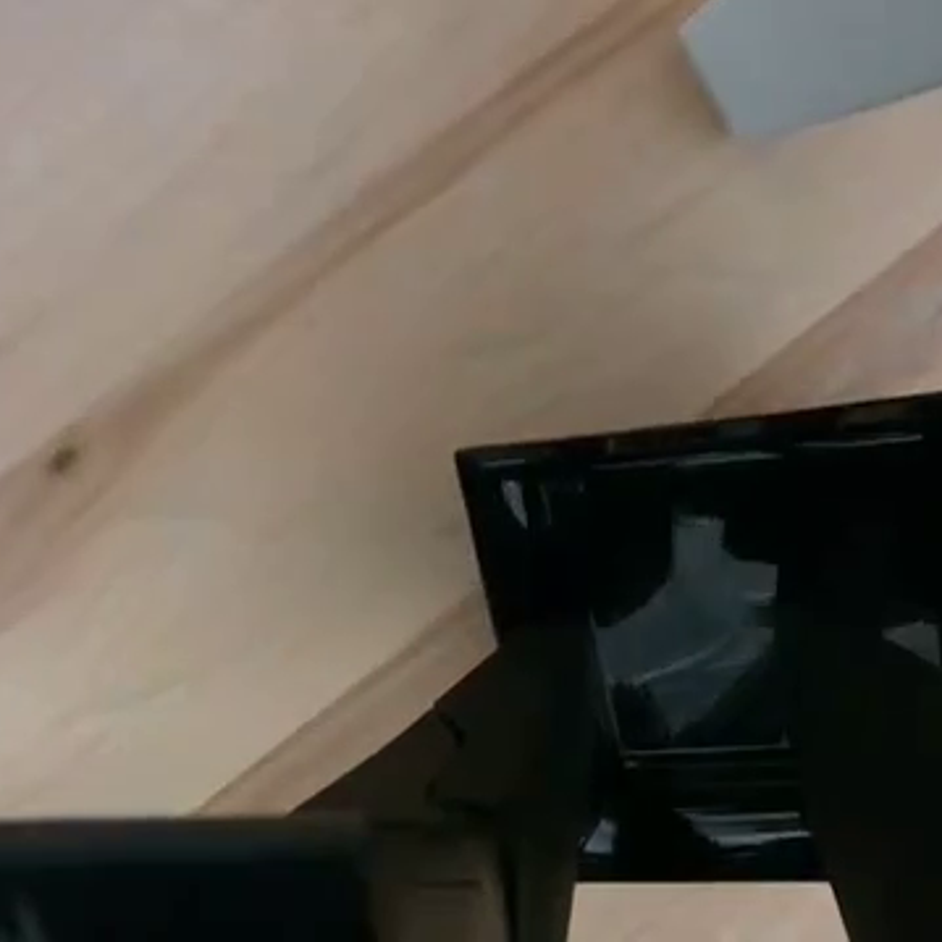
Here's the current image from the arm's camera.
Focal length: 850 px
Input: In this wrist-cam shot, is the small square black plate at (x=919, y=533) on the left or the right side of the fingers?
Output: right
